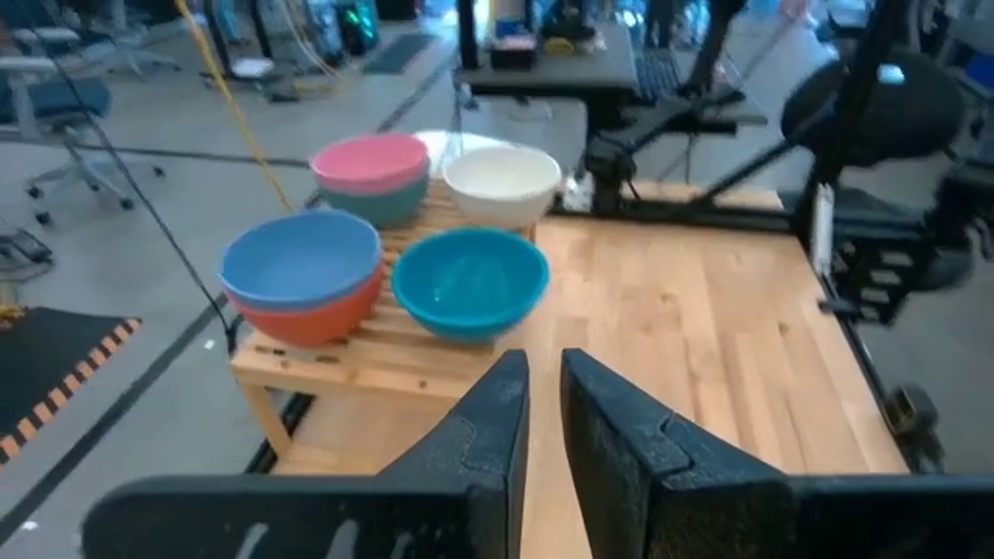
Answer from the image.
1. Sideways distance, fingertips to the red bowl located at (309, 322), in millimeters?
Around 180 millimeters to the left.
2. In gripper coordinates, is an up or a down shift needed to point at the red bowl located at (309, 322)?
Shift down.
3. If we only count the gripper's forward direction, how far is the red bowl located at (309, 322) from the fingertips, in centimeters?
That'd be 30.8 centimeters.
